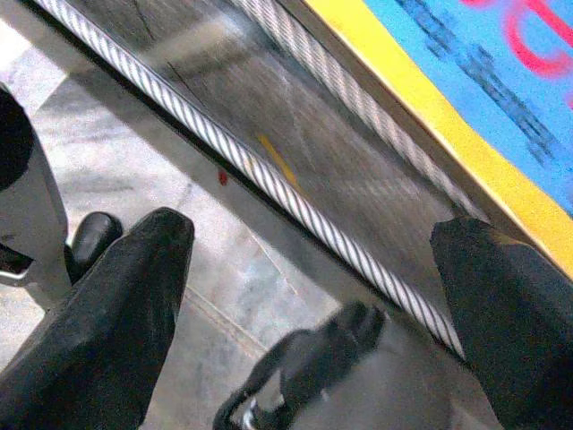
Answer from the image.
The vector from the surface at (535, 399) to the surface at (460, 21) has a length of 10.2 cm.
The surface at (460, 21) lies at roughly 11.0 cm from the camera.
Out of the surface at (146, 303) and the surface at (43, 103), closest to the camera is the surface at (146, 303).
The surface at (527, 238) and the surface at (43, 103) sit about 73.3 cm from each other.
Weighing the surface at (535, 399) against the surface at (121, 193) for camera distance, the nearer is the surface at (535, 399).
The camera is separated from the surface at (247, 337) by 59.3 cm.
